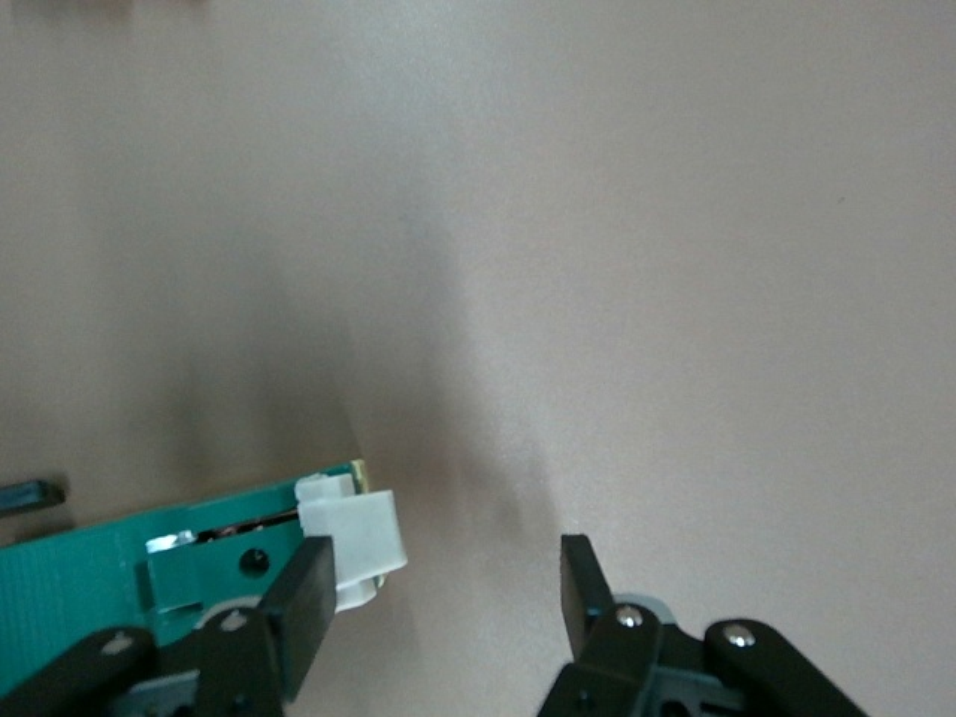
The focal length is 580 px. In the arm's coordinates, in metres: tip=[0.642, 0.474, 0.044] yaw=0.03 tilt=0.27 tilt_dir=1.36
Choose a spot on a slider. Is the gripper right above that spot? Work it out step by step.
Slider: pixel (359, 532)
Where the gripper would land: (442, 542)
Gap right in the picture ~ -0.024 m
Gap up in the picture ~ 0.012 m
Picture right, in the arm's axes = (cos(yaw), sin(yaw)) = (cos(0.03), sin(0.03)) = (1.000, 0.030)
Picture up, in the arm's axes = (-sin(yaw), cos(yaw)) = (-0.030, 1.000)
Move = gap right * picture right + gap up * picture up = -0.024 * (1.000, 0.030) + 0.012 * (-0.030, 1.000) = (-0.024, 0.011) m
Target = tip + move = (0.642, 0.474) + (-0.024, 0.011) = (0.618, 0.485) m
Length of the move = sqrt((-0.024)**2 + 0.011**2) = 0.026 m
Lined up (within 0.02 m)? 0.026 >= 0.02, so no
